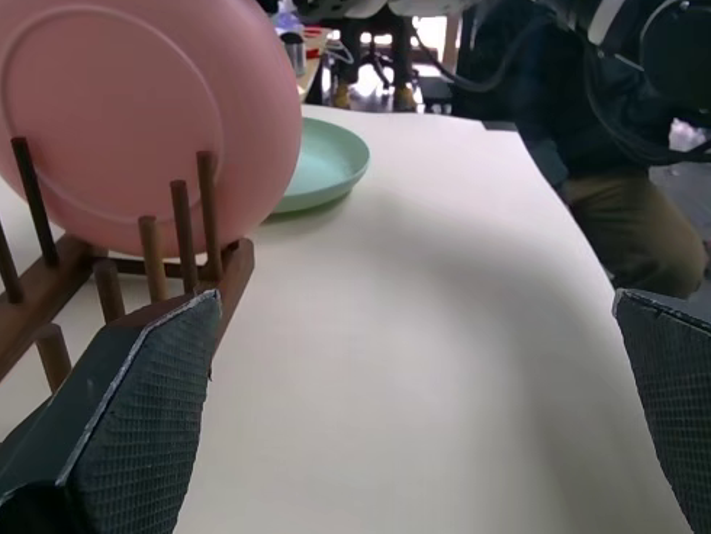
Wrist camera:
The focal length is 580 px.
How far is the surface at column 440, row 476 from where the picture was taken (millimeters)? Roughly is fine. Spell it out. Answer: Two hundred forty-eight millimetres
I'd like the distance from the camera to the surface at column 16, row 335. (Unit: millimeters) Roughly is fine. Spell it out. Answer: Two hundred ninety-five millimetres
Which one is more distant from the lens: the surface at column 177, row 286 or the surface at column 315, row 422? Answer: The surface at column 177, row 286
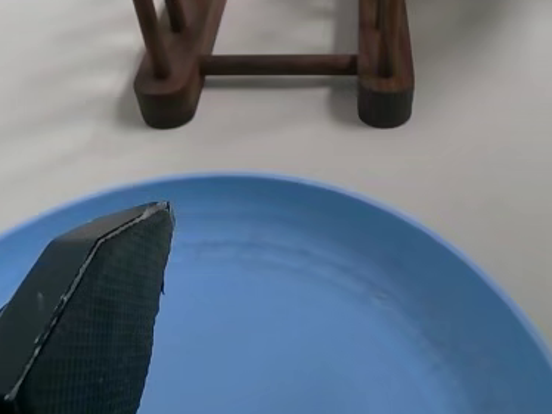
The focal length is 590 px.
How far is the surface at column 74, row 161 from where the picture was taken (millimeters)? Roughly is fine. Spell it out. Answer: Two hundred forty-three millimetres
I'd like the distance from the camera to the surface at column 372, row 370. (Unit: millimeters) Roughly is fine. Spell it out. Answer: One hundred sixty-four millimetres
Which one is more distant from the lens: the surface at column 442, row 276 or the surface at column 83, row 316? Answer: The surface at column 442, row 276
